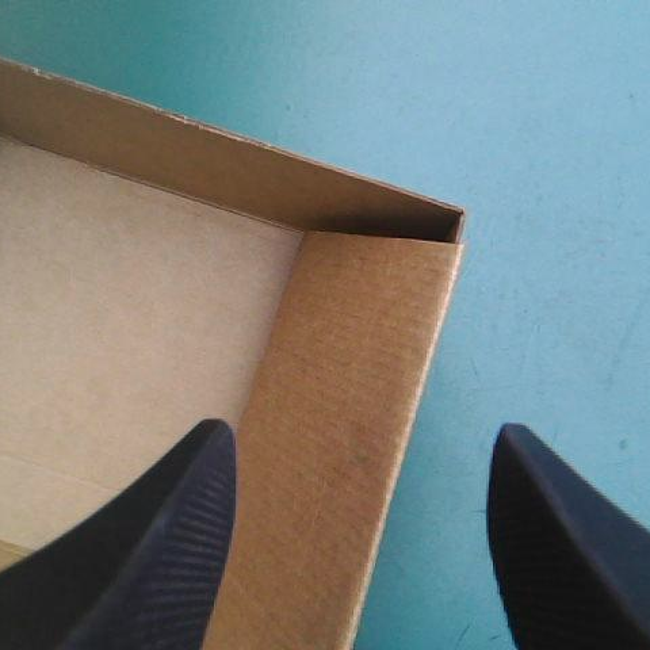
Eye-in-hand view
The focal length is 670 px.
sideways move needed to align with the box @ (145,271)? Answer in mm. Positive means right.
-98
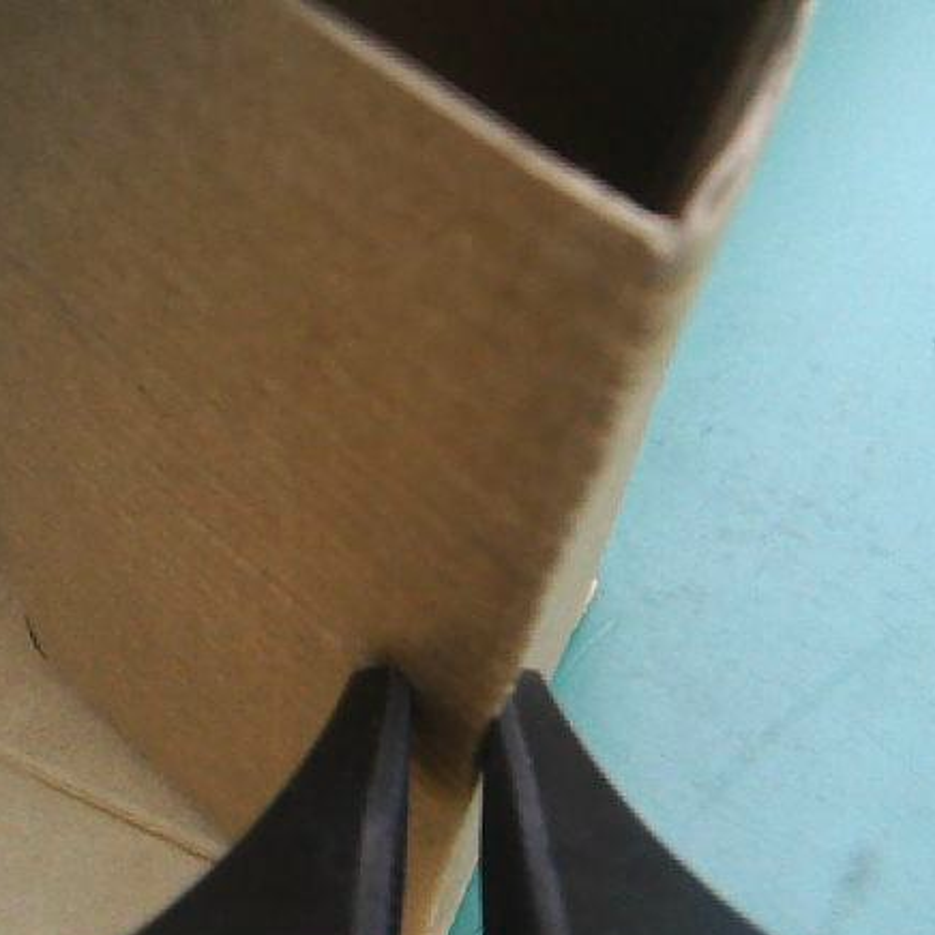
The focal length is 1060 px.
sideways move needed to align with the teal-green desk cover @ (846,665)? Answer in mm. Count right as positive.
94
